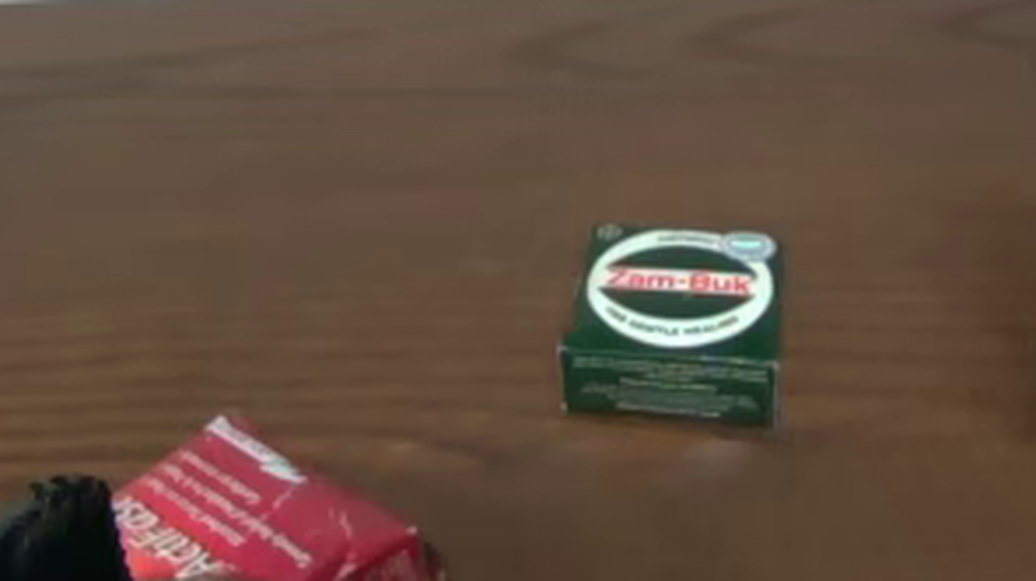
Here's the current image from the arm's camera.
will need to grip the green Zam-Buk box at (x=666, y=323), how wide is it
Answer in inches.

2.3 inches

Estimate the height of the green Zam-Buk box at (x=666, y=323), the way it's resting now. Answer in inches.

1.1 inches

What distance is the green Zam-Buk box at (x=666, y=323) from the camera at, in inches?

12.9 inches

